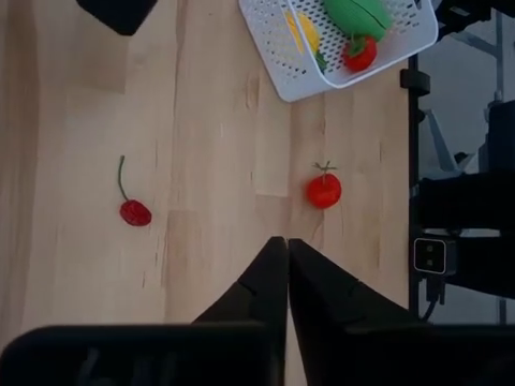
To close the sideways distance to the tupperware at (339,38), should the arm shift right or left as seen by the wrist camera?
right

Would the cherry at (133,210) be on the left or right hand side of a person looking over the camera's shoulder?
left

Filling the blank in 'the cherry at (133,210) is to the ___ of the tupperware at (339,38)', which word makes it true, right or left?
left

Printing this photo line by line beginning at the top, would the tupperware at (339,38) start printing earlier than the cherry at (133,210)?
yes

